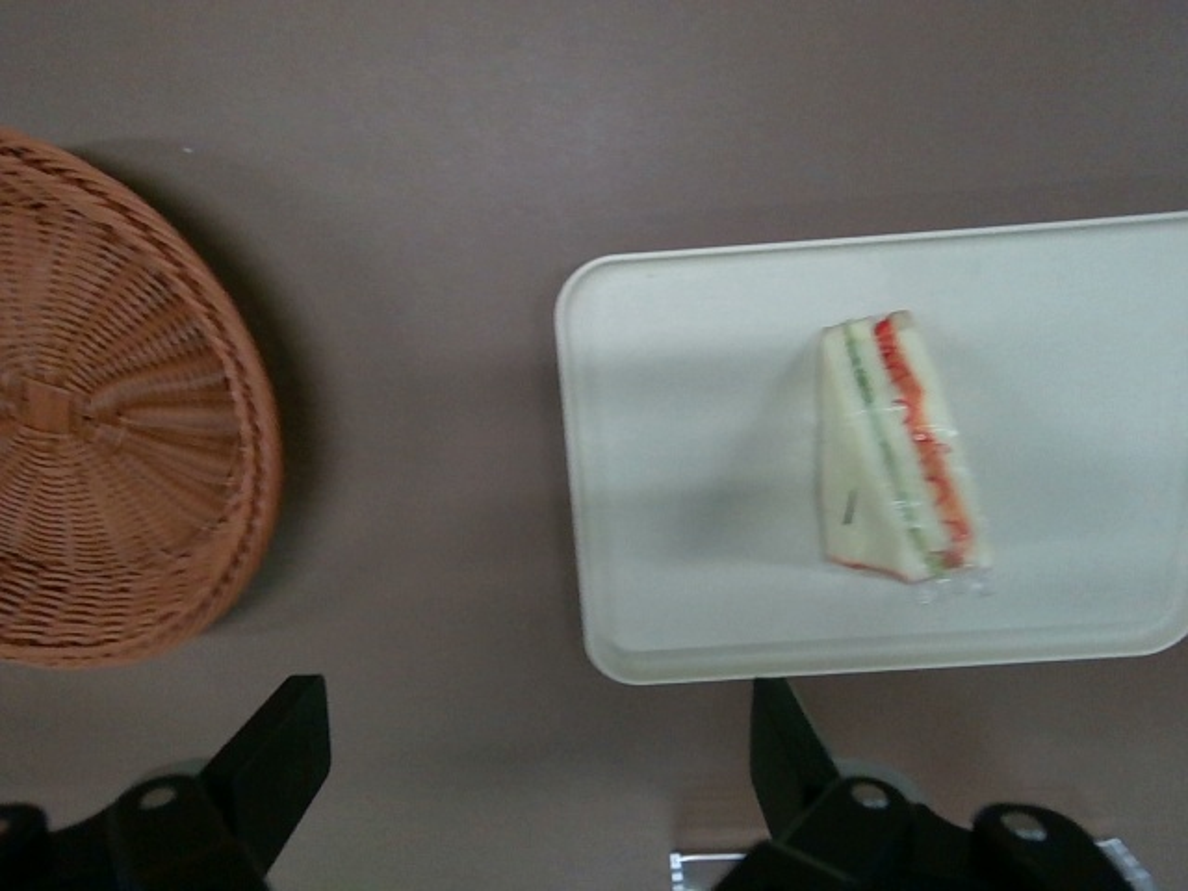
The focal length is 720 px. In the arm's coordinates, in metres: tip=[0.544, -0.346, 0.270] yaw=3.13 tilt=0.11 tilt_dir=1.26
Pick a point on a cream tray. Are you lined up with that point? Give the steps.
Cream tray: pixel (687, 503)
Spot straight below the gripper: (589, 424)
Offset right in the picture ≈ 0.059 m
Offset up in the picture ≈ -0.049 m
Picture right, in the arm's axes = (cos(yaw), sin(yaw)) = (cos(3.13), sin(3.13)) = (-1.000, 0.012)
Picture up, in the arm's axes = (-sin(yaw), cos(yaw)) = (-0.012, -1.000)
Move = offset right * picture right + offset up * picture up = 0.059 * (-1.000, 0.012) + (-0.049) * (-0.012, -1.000) = (-0.058, 0.050) m
Goal = tip + move = (0.544, -0.346) + (-0.058, 0.050) = (0.486, -0.296) m
Length of the move = sqrt((-0.058)^2 + 0.050^2) = 0.077 m
Lined up (within 0.02 m)? 0.077 >= 0.02, so no
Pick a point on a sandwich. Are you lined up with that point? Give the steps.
Sandwich: pixel (897, 450)
Spot straight below the gripper: (589, 424)
Offset right in the picture ≈ 0.154 m
Offset up in the picture ≈ 0.001 m
Picture right, in the arm's axes = (cos(yaw), sin(yaw)) = (cos(3.13), sin(3.13)) = (-1.000, 0.012)
Picture up, in the arm's axes = (-sin(yaw), cos(yaw)) = (-0.012, -1.000)
Move = offset right * picture right + offset up * picture up = 0.154 * (-1.000, 0.012) + 0.001 * (-0.012, -1.000) = (-0.154, 0.001) m
Goal = tip + move = (0.544, -0.346) + (-0.154, 0.001) = (0.390, -0.345) m
Length of the move = sqrt((-0.154)^2 + 0.001^2) = 0.154 m
Lined up (within 0.02 m)? 0.154 >= 0.02, so no
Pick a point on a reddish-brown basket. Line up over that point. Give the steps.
Reddish-brown basket: pixel (110, 483)
Spot straight below the gripper: (589, 424)
Offset right in the picture ≈ -0.284 m
Offset up in the picture ≈ -0.031 m
Picture right, in the arm's axes = (cos(yaw), sin(yaw)) = (cos(3.13), sin(3.13)) = (-1.000, 0.012)
Picture up, in the arm's axes = (-sin(yaw), cos(yaw)) = (-0.012, -1.000)
Move = offset right * picture right + offset up * picture up = -0.284 * (-1.000, 0.012) + (-0.031) * (-0.012, -1.000) = (0.284, 0.028) m
Goal = tip + move = (0.544, -0.346) + (0.284, 0.028) = (0.828, -0.318) m
Length of the move = sqrt(0.284^2 + 0.028^2) = 0.285 m
Already lined up (within 0.02 m)? 0.285 >= 0.02, so no
